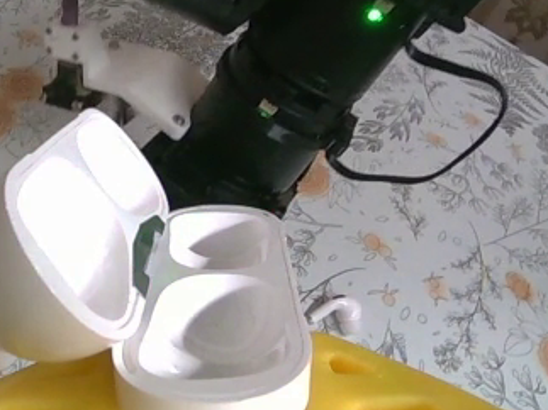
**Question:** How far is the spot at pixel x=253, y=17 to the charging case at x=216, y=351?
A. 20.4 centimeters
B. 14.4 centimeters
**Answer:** A

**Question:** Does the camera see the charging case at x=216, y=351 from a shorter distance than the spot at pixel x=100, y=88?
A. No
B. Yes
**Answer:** B

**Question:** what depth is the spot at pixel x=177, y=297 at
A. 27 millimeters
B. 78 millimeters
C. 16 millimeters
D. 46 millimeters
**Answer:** B

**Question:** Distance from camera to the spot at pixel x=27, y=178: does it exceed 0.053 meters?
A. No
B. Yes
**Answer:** B

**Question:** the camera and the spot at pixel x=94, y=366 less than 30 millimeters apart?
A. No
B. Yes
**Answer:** A

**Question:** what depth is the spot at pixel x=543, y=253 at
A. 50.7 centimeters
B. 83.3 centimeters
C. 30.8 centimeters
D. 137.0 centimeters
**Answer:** A

